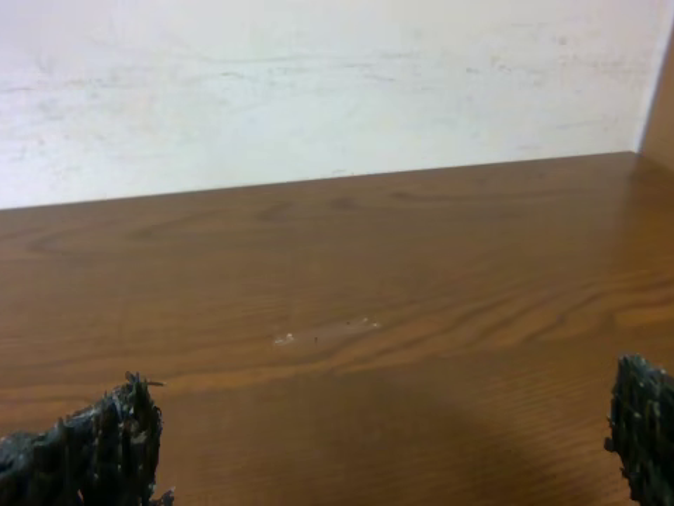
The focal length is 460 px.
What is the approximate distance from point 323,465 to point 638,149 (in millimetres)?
686

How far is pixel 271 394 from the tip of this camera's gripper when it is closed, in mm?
234

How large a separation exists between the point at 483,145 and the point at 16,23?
56.6 centimetres

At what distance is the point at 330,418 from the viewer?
29.5 cm

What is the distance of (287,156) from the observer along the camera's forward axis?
0.605 meters

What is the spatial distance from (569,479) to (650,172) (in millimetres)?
530

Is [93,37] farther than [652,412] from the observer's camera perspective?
Yes

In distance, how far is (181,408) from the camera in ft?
1.018

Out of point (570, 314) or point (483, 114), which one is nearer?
point (570, 314)

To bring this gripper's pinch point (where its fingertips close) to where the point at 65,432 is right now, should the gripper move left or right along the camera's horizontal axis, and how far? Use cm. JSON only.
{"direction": "left", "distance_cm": 5.1}

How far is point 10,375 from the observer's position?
0.347 m

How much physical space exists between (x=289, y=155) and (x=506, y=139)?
0.307 m

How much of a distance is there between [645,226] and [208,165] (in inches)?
20.71

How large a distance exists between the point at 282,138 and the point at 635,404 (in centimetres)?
55.6

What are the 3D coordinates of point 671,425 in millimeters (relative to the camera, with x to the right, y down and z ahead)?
(55, 28, 70)

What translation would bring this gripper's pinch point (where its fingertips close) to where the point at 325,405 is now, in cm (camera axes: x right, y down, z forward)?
(-1.4, 6.7, 20.9)

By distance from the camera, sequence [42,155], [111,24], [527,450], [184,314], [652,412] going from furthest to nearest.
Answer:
[42,155], [111,24], [184,314], [527,450], [652,412]

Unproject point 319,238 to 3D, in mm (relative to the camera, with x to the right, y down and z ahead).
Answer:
(-17, -16, 491)

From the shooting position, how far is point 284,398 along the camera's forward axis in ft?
1.023

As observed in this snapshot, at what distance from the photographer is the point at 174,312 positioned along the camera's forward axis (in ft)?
1.304

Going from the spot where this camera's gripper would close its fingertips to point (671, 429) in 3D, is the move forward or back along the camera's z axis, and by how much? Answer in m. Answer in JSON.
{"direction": "back", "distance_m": 0.025}

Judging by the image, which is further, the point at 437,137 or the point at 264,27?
the point at 437,137

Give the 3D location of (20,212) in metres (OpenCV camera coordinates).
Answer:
(-0.383, -0.049, 0.580)

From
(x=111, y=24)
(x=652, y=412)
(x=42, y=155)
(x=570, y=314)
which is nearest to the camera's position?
(x=652, y=412)

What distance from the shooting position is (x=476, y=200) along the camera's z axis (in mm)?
550

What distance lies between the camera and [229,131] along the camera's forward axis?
579 mm

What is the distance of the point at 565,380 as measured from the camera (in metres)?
0.307
